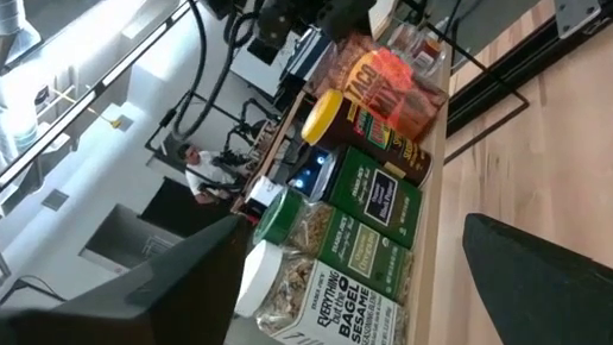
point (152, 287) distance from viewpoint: 0.067 m.
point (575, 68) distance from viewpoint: 0.449 m.
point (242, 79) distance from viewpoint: 4.842 m.
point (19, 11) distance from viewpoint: 2.491 m.
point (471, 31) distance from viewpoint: 2.885 m.
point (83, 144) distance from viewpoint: 4.171 m.
